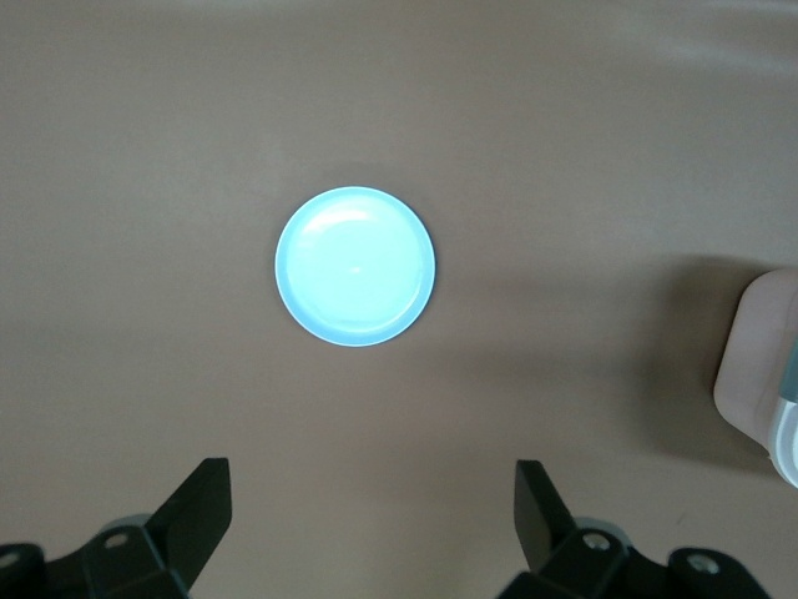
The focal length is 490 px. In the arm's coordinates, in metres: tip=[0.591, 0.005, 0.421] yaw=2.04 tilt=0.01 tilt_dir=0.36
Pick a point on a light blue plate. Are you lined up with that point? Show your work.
Light blue plate: at (355, 266)
Where the gripper would land: (395, 321)
Error right in the picture ~ -0.045 m
Error up in the picture ~ 0.068 m
Picture right, in the arm's axes = (cos(yaw), sin(yaw)) = (cos(2.04), sin(2.04)) = (-0.452, 0.892)
Picture up, in the arm's axes = (-sin(yaw), cos(yaw)) = (-0.892, -0.452)
Move = error right * picture right + error up * picture up = -0.045 * (-0.452, 0.892) + 0.068 * (-0.892, -0.452) = (-0.040, -0.071) m
Target = tip + move = (0.591, 0.005) + (-0.040, -0.071) = (0.551, -0.066) m
Distance to move = sqrt((-0.040)**2 + (-0.071)**2) = 0.081 m
Lined up (within 0.02 m)? 0.081 >= 0.02, so no
